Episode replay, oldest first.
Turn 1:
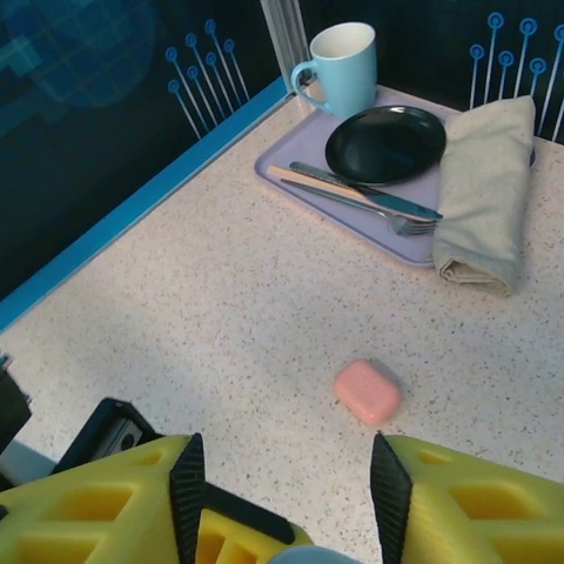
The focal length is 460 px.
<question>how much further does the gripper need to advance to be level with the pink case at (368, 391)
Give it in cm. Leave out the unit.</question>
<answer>25.8</answer>
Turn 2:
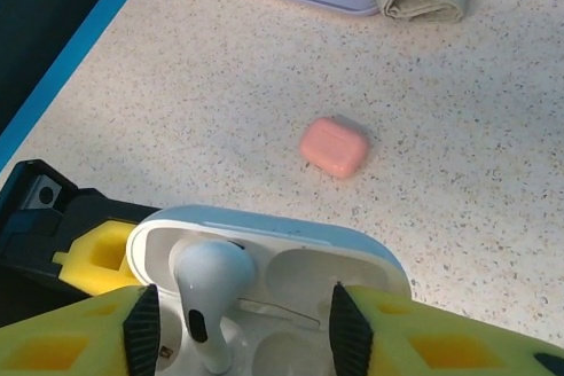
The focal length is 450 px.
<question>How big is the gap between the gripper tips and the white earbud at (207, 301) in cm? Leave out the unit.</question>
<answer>0.9</answer>
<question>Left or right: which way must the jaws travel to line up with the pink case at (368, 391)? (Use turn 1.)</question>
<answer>right</answer>
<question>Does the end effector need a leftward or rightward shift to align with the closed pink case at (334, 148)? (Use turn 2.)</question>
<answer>right</answer>
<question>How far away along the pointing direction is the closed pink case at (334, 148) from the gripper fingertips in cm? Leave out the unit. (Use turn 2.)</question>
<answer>28.3</answer>
